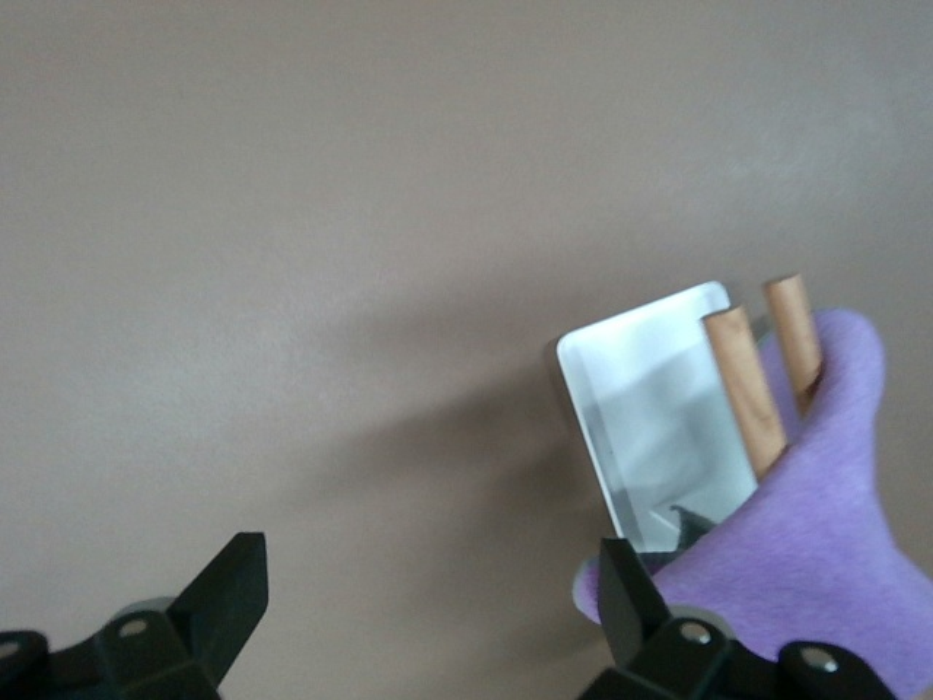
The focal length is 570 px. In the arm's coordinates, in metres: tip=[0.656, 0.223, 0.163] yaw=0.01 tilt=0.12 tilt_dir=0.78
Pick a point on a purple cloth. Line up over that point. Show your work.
Purple cloth: pixel (805, 562)
Spot straight below the gripper: (429, 462)
Error right in the picture ≈ 0.133 m
Error up in the picture ≈ -0.014 m
Picture right, in the arm's axes = (cos(yaw), sin(yaw)) = (cos(0.01), sin(0.01)) = (1.000, 0.010)
Picture up, in the arm's axes = (-sin(yaw), cos(yaw)) = (-0.010, 1.000)
Move = error right × picture right + error up × picture up = 0.133 × (1.000, 0.010) + (-0.014) × (-0.010, 1.000) = (0.133, -0.013) m
Target = tip + move = (0.656, 0.223) + (0.133, -0.013) = (0.789, 0.210) m
Distance to move = √(0.133² + (-0.013)²) = 0.134 m
Already lined up (within 0.02 m)? 0.134 ≥ 0.02, so no
